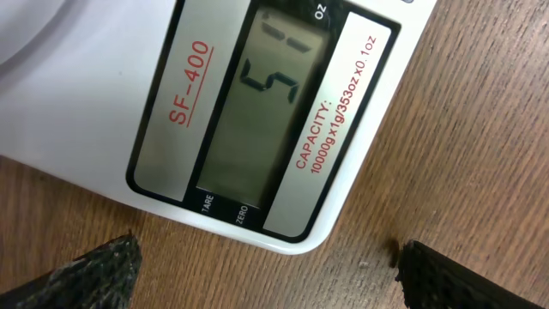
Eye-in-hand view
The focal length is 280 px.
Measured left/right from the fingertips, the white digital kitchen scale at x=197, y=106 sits 0.02 meters to the left.
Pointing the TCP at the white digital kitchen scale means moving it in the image up.
